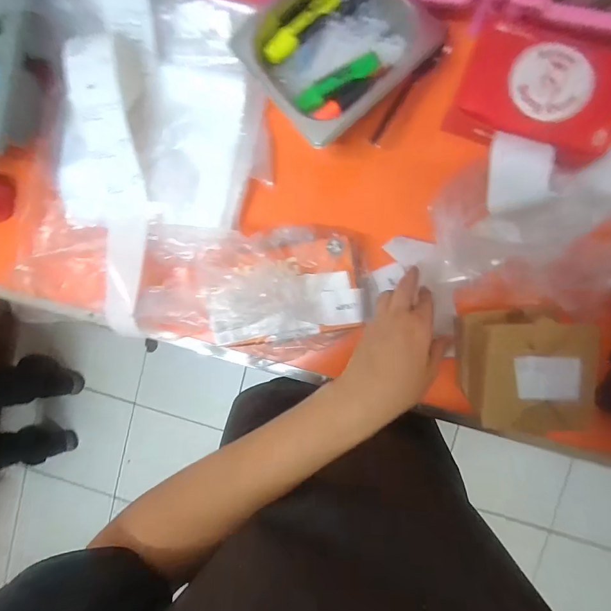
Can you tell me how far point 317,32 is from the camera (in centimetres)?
44.6

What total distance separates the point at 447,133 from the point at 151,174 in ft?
1.24

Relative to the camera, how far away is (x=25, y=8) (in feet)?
1.48

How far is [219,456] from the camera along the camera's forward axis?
1.060 ft

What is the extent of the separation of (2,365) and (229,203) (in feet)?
4.71

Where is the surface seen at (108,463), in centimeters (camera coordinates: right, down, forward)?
(-78.2, 62.7, 146.5)

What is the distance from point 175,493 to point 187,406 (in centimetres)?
131.7

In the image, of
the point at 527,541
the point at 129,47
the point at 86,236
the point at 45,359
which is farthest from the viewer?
the point at 45,359

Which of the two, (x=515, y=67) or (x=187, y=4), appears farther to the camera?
(x=187, y=4)

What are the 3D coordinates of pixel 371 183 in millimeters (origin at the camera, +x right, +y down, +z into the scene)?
(89, -165, 513)

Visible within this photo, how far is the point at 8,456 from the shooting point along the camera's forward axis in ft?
4.93

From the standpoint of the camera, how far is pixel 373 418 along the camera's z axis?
12.55 inches

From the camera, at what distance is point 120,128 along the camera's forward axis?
0.47 m

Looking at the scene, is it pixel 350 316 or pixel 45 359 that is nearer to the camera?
pixel 350 316

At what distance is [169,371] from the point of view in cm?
147.9

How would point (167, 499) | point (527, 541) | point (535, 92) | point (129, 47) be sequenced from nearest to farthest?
point (167, 499)
point (535, 92)
point (129, 47)
point (527, 541)

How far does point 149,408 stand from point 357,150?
1.34 metres

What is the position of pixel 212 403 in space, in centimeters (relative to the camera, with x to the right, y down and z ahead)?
(-39.2, 41.4, 156.7)

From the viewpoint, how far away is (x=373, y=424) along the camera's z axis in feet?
1.04

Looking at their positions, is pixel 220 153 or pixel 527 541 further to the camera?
pixel 527 541

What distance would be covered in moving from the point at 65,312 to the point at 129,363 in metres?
0.97

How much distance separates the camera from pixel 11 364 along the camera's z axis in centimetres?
144.4

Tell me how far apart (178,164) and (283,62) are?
0.589 feet
